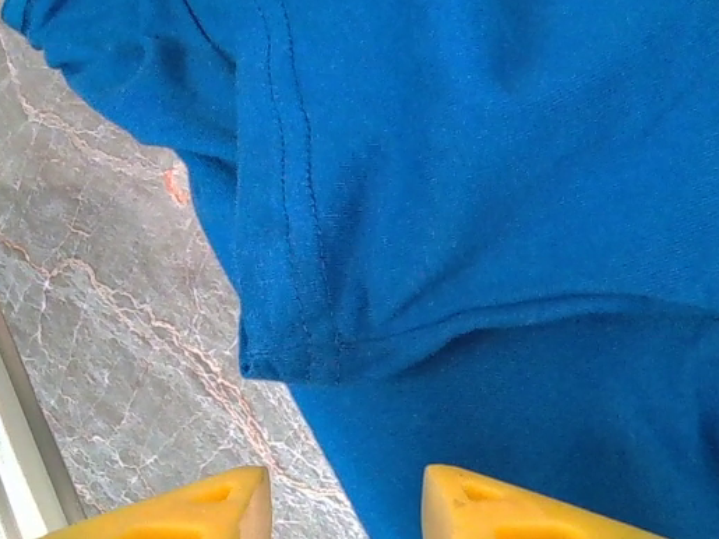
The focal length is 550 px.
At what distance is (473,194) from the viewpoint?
0.388 feet

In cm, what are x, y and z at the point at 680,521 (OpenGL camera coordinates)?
(6.5, -5.1, -10.9)

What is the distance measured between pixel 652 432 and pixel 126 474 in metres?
0.150

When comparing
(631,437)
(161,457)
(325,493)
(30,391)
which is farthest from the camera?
(30,391)

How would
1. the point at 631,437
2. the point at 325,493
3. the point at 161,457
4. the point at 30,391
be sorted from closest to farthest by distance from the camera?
the point at 631,437
the point at 325,493
the point at 161,457
the point at 30,391

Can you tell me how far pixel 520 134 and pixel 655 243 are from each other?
0.117ft

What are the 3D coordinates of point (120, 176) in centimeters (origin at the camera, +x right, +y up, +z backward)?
(-8.2, 3.2, -18.7)

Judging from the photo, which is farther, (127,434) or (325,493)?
(127,434)

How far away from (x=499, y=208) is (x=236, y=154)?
7.0 cm

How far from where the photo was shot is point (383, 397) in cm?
13.1

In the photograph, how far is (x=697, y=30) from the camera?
113 mm

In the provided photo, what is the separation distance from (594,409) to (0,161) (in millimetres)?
225

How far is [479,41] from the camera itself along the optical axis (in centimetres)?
12.0

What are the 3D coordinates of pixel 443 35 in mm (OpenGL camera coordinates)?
(18, 52, -122)

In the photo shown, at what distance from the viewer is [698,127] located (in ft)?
0.372

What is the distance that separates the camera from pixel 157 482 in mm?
165

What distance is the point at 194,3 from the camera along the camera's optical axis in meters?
0.172

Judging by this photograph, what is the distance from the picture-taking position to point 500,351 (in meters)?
0.123

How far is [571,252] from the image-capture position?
0.116 m

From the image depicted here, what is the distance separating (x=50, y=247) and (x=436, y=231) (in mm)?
149

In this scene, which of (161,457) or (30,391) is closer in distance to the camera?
(161,457)

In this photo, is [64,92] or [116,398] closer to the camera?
[116,398]

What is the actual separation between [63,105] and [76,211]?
0.141 ft
